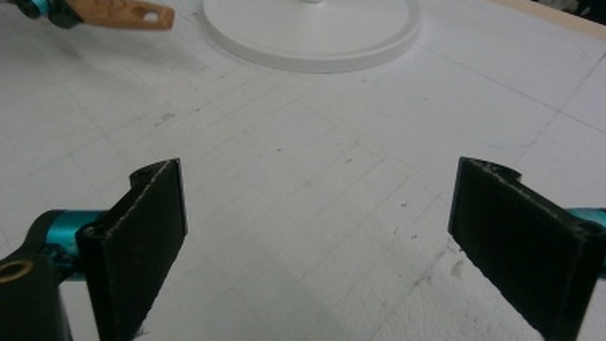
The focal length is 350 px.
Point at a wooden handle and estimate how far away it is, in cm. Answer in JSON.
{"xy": [110, 12], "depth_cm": 25.5}
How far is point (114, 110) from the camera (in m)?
0.247
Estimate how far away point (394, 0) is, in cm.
33.7
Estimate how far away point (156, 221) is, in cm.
8.3
